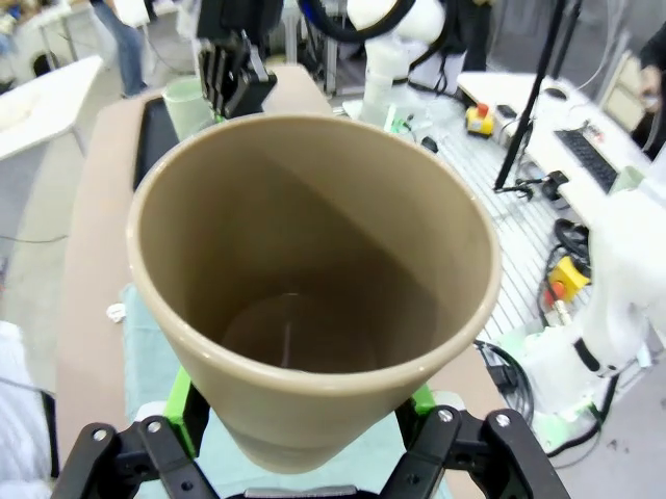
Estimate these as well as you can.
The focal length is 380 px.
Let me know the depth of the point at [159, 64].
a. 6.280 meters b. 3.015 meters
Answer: b
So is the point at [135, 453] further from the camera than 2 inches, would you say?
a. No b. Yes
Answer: b
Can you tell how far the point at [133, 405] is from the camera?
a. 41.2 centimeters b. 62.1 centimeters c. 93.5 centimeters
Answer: a
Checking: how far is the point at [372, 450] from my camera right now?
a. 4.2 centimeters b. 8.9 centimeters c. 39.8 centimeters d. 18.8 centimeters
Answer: c
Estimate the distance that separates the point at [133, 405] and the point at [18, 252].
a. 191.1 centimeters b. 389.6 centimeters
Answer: a
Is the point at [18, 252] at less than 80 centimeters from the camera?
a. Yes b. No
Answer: b
